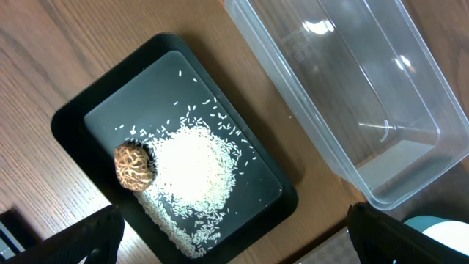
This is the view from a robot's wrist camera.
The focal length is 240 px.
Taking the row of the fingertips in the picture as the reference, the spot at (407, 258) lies below it.
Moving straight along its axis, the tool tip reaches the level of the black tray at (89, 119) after 21.7 cm.
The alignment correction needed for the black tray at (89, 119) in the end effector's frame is 19.5 cm to the left and 5.0 cm down.
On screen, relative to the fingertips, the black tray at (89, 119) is higher.
